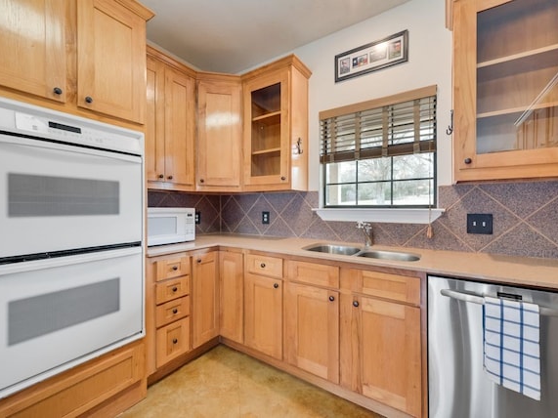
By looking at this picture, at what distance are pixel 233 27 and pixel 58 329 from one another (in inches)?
95.9

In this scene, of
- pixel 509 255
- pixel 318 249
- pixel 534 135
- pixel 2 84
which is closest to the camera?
pixel 2 84

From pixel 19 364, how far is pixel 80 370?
293 mm

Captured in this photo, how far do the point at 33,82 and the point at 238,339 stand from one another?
2.08m

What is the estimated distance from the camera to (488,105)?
1480 mm

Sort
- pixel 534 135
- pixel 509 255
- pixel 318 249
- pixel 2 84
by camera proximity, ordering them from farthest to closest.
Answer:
pixel 318 249 → pixel 509 255 → pixel 534 135 → pixel 2 84

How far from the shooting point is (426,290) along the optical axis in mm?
1393

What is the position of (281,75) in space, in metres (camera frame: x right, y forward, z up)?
(0.02, 2.25, 1.14)

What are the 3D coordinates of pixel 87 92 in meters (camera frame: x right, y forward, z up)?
(-1.03, 1.38, 0.63)

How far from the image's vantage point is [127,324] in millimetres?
1556

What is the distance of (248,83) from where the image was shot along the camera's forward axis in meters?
2.43

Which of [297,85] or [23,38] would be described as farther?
[297,85]

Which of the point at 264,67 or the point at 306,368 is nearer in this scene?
the point at 306,368

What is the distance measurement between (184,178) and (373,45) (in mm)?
1913

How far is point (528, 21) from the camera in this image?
4.68 feet

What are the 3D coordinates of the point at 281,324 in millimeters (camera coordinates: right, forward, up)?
(19, 1926, -848)

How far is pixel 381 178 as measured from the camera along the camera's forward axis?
85.8 inches

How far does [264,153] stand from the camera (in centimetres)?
246

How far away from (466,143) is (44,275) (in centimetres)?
226

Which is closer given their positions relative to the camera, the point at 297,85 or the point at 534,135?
the point at 534,135

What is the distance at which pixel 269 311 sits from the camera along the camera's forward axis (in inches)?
78.3

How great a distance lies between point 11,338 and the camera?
3.68 ft

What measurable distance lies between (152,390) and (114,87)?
197cm
